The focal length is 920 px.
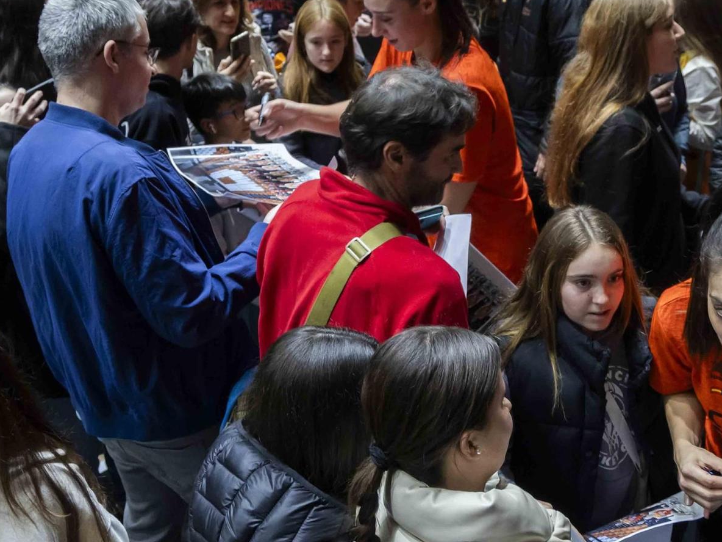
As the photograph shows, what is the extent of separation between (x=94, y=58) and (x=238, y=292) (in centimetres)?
64

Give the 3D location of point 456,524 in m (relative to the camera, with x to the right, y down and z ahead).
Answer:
(0.15, 0.40, 1.47)

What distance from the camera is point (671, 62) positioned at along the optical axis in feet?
9.40

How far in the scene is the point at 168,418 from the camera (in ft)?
7.39

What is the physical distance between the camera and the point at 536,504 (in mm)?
1548

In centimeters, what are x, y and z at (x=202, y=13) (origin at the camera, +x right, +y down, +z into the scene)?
(-69, -113, 400)

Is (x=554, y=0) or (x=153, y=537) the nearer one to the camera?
(x=153, y=537)

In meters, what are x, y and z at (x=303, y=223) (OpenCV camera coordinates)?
(-0.12, -0.10, 1.98)

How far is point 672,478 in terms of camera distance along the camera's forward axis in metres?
2.71

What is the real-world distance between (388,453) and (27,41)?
2550 millimetres

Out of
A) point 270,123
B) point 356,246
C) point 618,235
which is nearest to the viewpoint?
point 356,246

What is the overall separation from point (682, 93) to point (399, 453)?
2.76 metres

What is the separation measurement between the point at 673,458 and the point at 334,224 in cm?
128

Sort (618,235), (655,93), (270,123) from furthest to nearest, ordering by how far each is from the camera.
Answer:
(655,93) → (270,123) → (618,235)

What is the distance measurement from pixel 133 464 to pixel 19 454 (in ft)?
2.40

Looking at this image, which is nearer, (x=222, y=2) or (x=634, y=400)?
(x=634, y=400)

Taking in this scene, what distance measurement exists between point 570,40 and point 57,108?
8.08ft

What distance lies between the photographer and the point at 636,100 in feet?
8.84

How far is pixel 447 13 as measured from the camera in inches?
112

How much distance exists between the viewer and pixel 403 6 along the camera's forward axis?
109 inches

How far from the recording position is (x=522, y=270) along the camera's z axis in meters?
2.94

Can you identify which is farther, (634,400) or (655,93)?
(655,93)

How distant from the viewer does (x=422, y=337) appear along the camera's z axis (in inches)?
62.6
